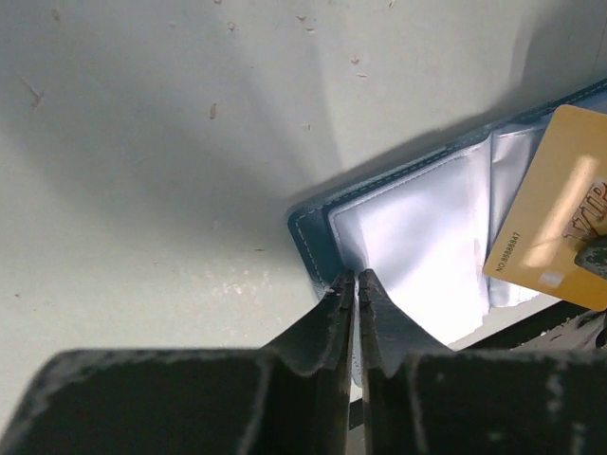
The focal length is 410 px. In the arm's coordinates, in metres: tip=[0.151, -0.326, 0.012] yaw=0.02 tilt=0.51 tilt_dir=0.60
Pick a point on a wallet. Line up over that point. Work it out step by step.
Wallet: pixel (407, 225)
Going straight down, the gripper lands at: (347, 270)
Offset right in the image: about 0.021 m
Offset up in the image: about 0.019 m
Image right, in the arm's axes = (cos(yaw), sin(yaw)) = (cos(0.02), sin(0.02)) = (1.000, 0.020)
Image up, in the arm's axes = (-sin(yaw), cos(yaw)) = (-0.020, 1.000)
Move = offset right * image right + offset up * image up = 0.021 * (1.000, 0.020) + 0.019 * (-0.020, 1.000) = (0.021, 0.019) m
Target = tip + move = (0.151, -0.326) + (0.021, 0.019) = (0.172, -0.307) m
Length of the move = sqrt(0.021^2 + 0.019^2) = 0.028 m
Lined up already (within 0.02 m)? 0.028 >= 0.02, so no
